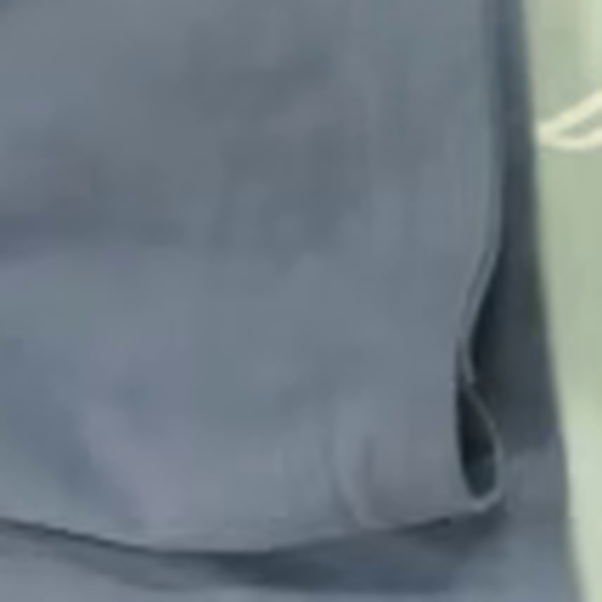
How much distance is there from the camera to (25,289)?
0.265m

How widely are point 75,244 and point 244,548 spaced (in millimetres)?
69

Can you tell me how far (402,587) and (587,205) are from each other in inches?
2.92

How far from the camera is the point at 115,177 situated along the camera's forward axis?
0.817ft

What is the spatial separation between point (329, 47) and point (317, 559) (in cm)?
9.1

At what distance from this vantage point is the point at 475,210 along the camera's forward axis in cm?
22.0

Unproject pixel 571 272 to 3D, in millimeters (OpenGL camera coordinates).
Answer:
(42, 4, -214)

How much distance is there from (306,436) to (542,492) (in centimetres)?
4.3

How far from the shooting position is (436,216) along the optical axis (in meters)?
0.223

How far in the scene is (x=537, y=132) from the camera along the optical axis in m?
0.214

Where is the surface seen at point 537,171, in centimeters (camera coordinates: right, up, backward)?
(3.6, 1.9, -21.4)

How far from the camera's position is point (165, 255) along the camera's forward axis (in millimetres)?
248

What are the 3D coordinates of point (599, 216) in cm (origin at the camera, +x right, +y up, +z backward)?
(4.5, 1.2, -21.1)

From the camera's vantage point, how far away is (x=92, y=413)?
0.854 feet

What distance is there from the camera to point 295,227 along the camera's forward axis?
0.235 m

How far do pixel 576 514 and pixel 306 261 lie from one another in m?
0.063

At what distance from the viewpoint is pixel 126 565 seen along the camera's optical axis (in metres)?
0.263

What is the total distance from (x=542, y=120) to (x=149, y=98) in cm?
7.2
